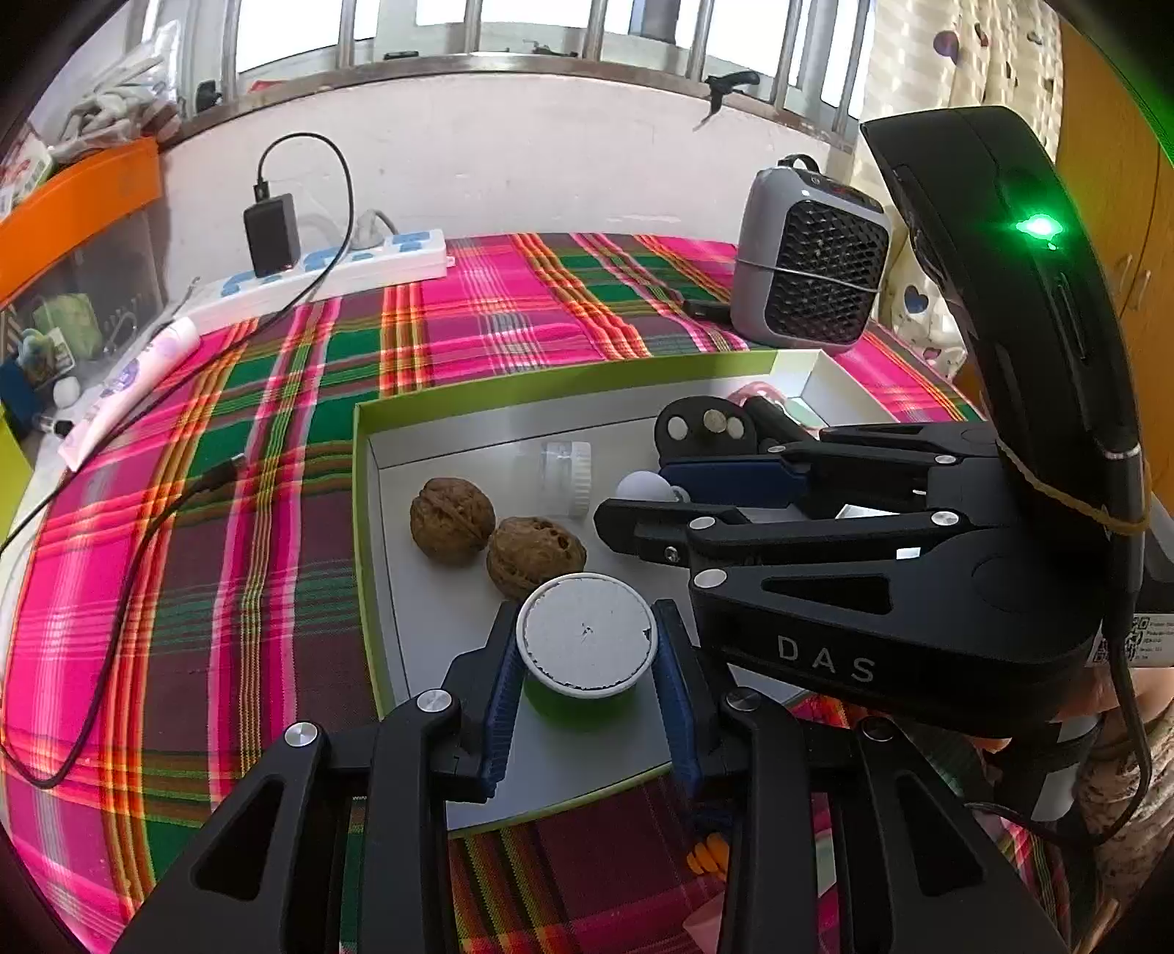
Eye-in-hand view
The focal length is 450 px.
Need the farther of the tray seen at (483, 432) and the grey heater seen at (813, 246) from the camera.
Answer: grey heater
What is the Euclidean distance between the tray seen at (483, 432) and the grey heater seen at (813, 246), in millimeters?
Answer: 236
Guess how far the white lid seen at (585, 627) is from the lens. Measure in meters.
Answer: 0.105
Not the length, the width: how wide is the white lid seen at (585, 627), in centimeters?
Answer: 3.3
